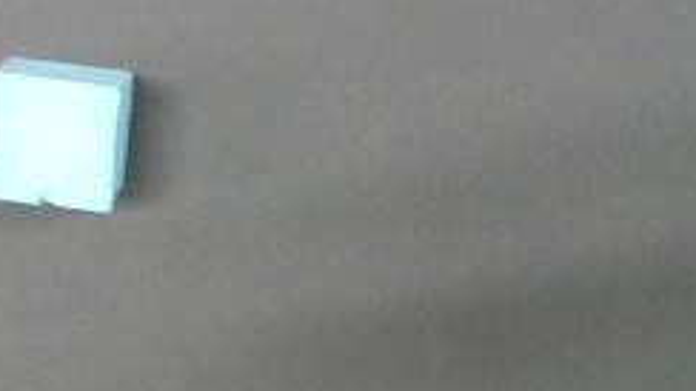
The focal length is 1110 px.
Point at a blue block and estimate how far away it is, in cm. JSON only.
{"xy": [58, 118], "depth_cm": 51.0}
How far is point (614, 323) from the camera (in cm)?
59.6
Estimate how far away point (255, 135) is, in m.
0.572
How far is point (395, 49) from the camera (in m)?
0.561
